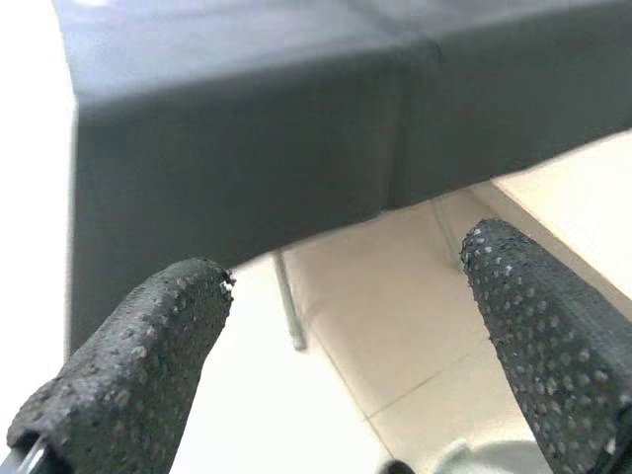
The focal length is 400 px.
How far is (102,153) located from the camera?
189mm

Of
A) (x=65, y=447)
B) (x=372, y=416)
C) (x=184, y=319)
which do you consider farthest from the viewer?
(x=372, y=416)

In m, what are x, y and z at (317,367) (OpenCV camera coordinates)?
(-0.015, 0.273, 0.804)

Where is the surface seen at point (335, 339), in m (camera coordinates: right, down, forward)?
(0.021, 0.226, 0.841)

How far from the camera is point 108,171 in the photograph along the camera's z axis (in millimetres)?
194

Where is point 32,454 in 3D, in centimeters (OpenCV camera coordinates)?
(-3.7, 2.9, 5.1)

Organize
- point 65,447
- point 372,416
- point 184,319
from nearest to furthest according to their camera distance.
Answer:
point 65,447, point 184,319, point 372,416

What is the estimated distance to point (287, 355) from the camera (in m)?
0.816

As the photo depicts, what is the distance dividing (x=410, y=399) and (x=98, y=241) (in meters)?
0.717

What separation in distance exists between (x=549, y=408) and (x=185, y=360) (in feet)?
0.209

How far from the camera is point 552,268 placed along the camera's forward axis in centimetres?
7.5

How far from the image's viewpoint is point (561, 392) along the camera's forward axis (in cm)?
6.3

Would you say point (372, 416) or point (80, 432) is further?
point (372, 416)

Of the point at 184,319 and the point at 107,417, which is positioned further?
the point at 184,319

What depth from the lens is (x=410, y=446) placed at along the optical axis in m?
0.735

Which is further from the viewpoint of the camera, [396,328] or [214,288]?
[396,328]

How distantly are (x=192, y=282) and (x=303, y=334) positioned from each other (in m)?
0.790

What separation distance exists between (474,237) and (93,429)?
3.22 inches

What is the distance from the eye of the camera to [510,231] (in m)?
0.091

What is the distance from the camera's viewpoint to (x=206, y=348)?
0.284 ft

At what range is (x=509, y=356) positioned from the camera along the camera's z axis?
0.078m

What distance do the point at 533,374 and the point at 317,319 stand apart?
81.5 centimetres

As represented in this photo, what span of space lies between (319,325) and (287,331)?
0.068 m
